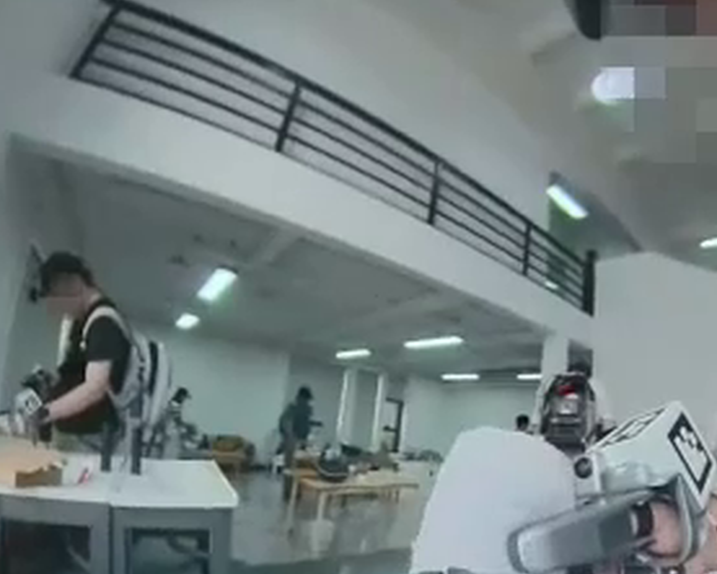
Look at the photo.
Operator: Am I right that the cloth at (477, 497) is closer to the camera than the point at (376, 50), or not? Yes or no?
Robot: Yes
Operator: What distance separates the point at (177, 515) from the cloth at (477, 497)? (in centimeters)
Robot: Best guess: 128.3 cm.
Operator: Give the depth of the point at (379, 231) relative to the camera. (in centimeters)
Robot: That's 327.3 cm.
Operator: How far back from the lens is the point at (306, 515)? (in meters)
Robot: 3.619 m or so.
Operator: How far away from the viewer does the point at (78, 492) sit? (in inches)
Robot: It's 40.0 in away.
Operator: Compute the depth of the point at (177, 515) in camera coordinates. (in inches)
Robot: Approximately 43.3 in.
